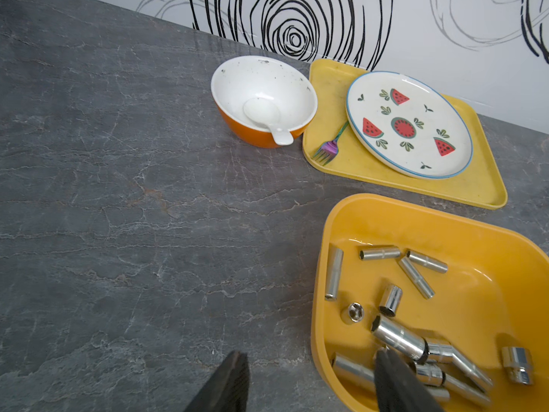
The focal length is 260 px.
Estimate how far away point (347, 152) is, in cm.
34.8
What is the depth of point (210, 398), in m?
0.068
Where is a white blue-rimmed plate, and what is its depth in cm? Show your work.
Position in the image: (408, 126)
Opposite edges: (354, 81), (462, 171)
Span in the image = √((462 - 354)² + (171 - 81)²) = 141 px
Physical span ≈ 20.4 cm
Distance = focal length · physical span / span in the image = 260 · 20.4 / 141 = 37.6 cm
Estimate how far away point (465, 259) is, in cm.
29.9
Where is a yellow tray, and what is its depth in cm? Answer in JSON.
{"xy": [502, 301], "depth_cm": 29.1}
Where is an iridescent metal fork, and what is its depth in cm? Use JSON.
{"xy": [327, 152], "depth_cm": 33.1}
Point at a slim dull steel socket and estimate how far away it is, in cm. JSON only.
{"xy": [403, 261], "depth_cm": 28.0}
